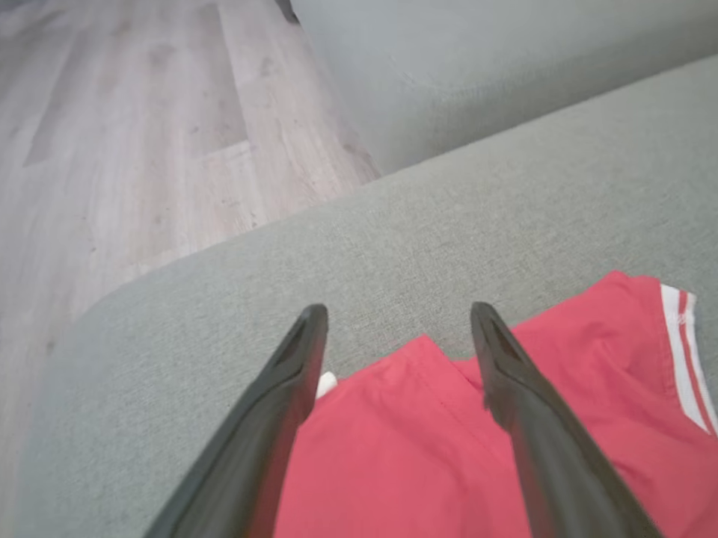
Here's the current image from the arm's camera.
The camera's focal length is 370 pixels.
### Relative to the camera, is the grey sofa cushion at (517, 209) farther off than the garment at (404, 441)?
yes

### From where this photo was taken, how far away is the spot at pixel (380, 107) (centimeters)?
Roughly 55.6 centimeters.

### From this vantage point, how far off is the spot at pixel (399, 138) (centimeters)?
I'd estimate 52.2 centimeters.

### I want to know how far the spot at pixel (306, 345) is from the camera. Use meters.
About 0.091 meters from the camera.

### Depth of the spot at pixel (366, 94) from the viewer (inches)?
The depth is 23.8 inches.

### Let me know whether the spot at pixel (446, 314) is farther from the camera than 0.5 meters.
no

